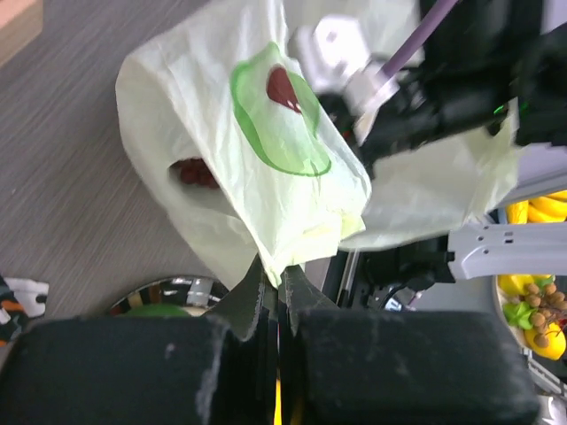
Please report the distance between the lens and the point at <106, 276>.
345 mm
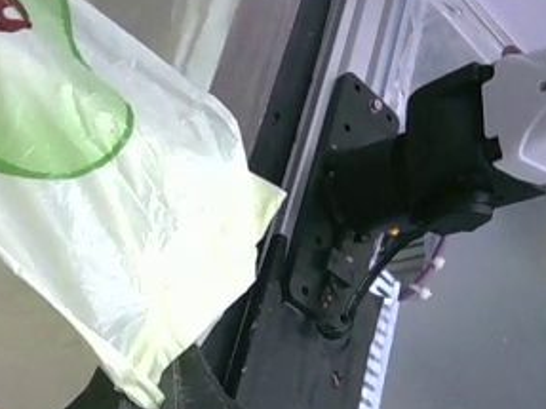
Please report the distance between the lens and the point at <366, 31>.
638 mm
